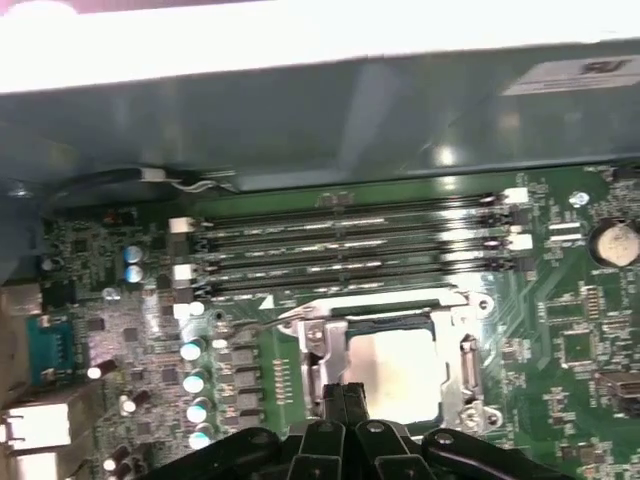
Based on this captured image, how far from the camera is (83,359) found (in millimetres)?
189

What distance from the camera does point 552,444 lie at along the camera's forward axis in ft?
0.634

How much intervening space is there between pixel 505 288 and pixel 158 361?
0.172 meters

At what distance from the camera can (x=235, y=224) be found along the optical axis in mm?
188

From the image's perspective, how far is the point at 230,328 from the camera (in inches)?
7.42

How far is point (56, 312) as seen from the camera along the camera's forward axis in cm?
18.7

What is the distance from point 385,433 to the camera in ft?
0.357

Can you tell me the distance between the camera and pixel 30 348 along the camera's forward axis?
6.91 inches

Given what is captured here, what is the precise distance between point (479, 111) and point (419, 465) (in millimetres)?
87

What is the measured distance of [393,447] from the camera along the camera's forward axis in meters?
0.100

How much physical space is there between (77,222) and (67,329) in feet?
0.168

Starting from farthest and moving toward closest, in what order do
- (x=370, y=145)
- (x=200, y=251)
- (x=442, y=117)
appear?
1. (x=200, y=251)
2. (x=370, y=145)
3. (x=442, y=117)

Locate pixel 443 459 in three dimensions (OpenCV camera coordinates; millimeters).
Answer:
(32, 55, 101)

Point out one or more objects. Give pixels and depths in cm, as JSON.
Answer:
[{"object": "cpu", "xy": [394, 376], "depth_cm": 18.3}]

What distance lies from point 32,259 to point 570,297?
25.3cm

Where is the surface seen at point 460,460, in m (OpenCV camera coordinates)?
(0.036, 0.054, 0.099)

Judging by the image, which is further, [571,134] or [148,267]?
[148,267]

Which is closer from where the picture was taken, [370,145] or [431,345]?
[370,145]
